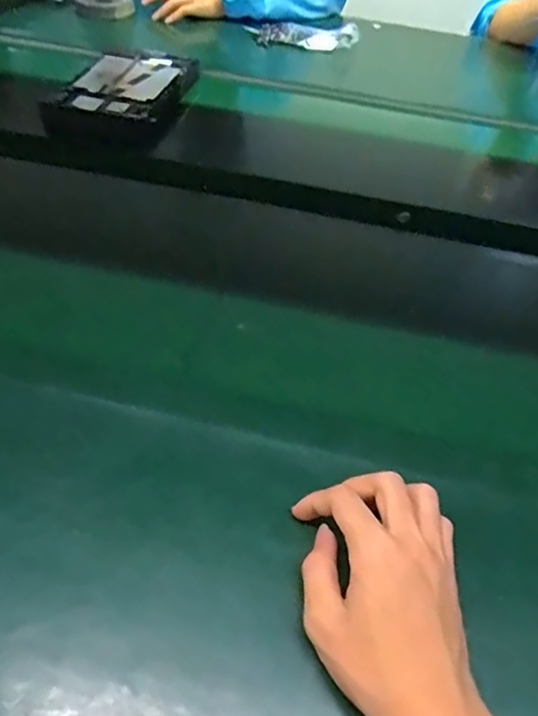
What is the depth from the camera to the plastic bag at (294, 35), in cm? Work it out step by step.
Edge pixels: (244, 29), (358, 28)
Real size across the line of sight ≈ 21.2 cm
Apparent size = sqrt((358 - 244)^2 + (29 - 28)^2) = 114 px
Focal length ≈ 530 px
Depth = focal length * real size / apparent size = 530 * 21.2 / 114 = 98.6 cm
